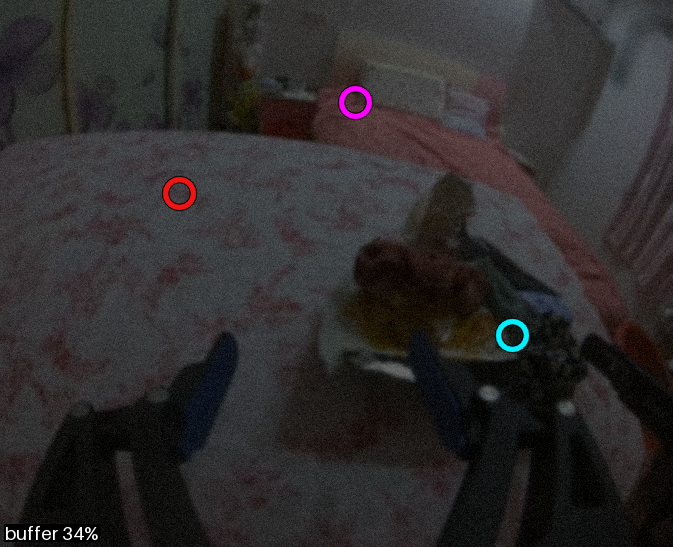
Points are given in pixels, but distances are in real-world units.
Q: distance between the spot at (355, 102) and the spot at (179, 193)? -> around 181.7 cm
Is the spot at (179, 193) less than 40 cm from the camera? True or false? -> true
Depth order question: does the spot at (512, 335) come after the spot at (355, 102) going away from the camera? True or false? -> false
